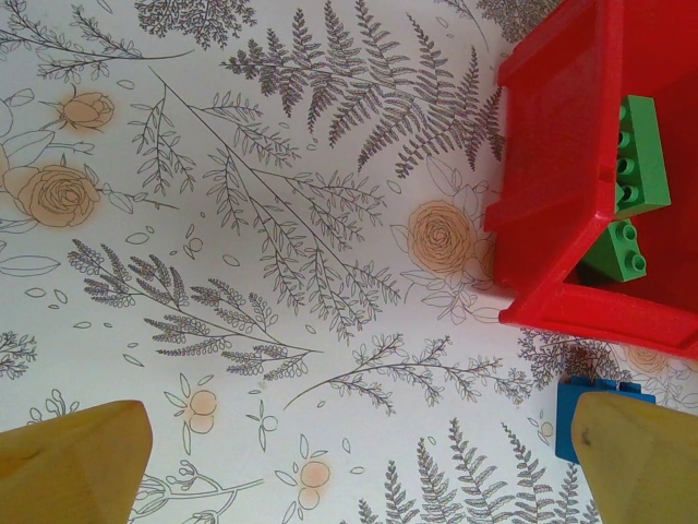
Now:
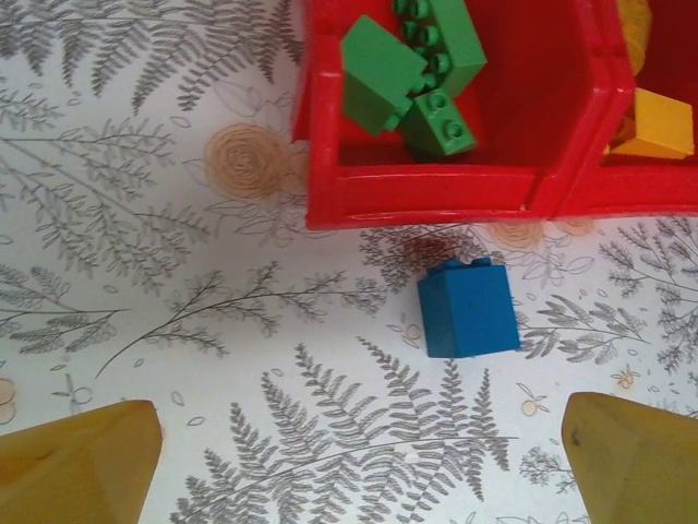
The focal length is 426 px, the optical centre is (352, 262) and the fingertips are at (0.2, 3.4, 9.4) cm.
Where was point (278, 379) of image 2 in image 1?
[431, 447]
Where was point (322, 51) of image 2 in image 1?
[600, 195]
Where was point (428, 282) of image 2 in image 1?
[573, 389]
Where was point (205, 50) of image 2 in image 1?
[425, 126]
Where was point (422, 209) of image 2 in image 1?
[600, 329]
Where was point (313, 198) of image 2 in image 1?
[524, 301]
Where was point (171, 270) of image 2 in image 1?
[363, 323]
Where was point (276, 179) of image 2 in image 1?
[462, 260]
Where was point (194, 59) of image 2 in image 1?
[415, 131]
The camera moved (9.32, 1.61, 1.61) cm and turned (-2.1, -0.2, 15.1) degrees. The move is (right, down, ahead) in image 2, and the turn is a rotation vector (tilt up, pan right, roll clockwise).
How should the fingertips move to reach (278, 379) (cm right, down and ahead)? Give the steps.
Match in image 1: (431, 447)
Lens distortion: small
Without the rotation = (431, 447) rotated by (2.1, 0.2, -15.1) degrees = (474, 402)
Shift in x = 474 - 278 = 196 px
Pixels from centre = 474 - 352 = 122 px
Depth = (focal length * move right - pixels from centre * move ahead) / shift = (426 * 9.32 - 122 * 1.61) / 196 = (3970.32 - 196.42) / 196 = 3773.9 / 196 = 19.3 cm
Right of the camera = (x - centre x) * depth / focal length = (278 - 352) * 19.3 / 426 = -3.4 cm
Down from the camera = (y - centre y) * depth / focal length = (379 - 262) * 19.3 / 426 = 5.3 cm
From the fingertips = (right, down, depth) - fingertips = (-3.4, 5.3, 19.3) - (0.2, 3.4, 9.4) = (-3.6, 1.9, 9.9) cm
Between the fingers? no
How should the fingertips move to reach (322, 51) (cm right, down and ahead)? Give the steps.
Match in image 1: (600, 195)
Lens distortion: small
Without the rotation = (600, 195) rotated by (2.1, 0.2, -15.1) degrees = (576, 116)
Shift in x = 576 - 322 = 254 px
Pixels from centre = 576 - 352 = 224 px
Depth = (focal length * move right - pixels from centre * move ahead) / shift = (426 * 9.32 - 224 * 1.61) / 254 = (3970.32 - 360.64) / 254 = 3609.68 / 254 = 14.2 cm
Right of the camera = (x - centre x) * depth / focal length = (322 - 352) * 14.2 / 426 = -1.0 cm
Down from the camera = (y - centre y) * depth / focal length = (51 - 262) * 14.2 / 426 = -7.0 cm
From the fingertips = (right, down, depth) - fingertips = (-1.0, -7.0, 14.2) - (0.2, 3.4, 9.4) = (-1.2, -10.4, 4.8) cm
Between the fingers? no
